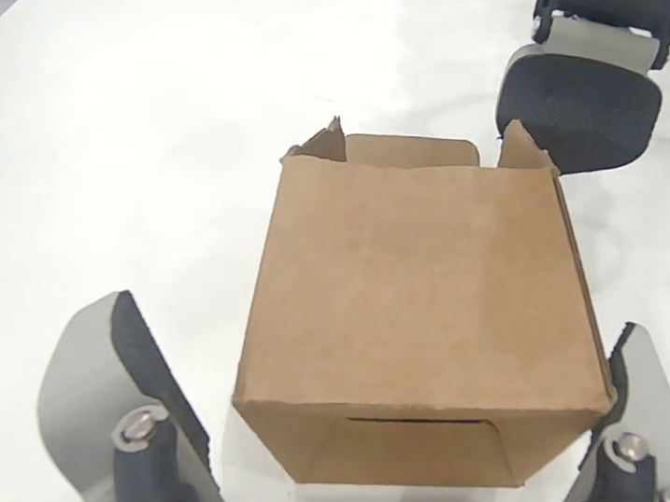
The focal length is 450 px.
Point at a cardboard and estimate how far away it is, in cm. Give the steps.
Position in the image: (420, 340)
Edge pixels: (253, 299), (591, 306)
Size in the image = sqrt((591 - 253)^2 + (306 - 299)^2) = 338 px
True size: about 7.8 cm
Depth = focal length * true size / size in the image = 450 * 7.8 / 338 = 10.4 cm
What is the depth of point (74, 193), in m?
0.24
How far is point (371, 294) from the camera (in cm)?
10.2
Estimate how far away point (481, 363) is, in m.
0.10
